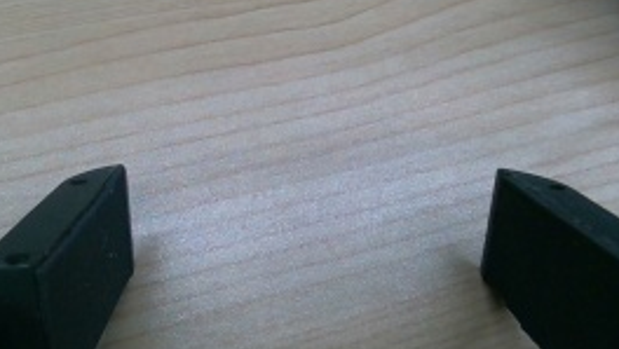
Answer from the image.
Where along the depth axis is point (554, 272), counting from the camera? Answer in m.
0.079
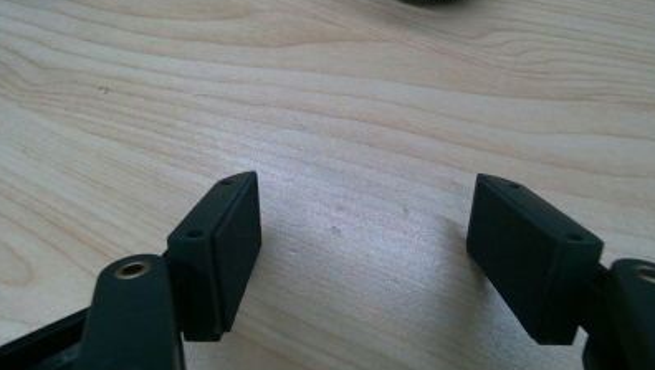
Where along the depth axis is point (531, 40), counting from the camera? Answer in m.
0.149
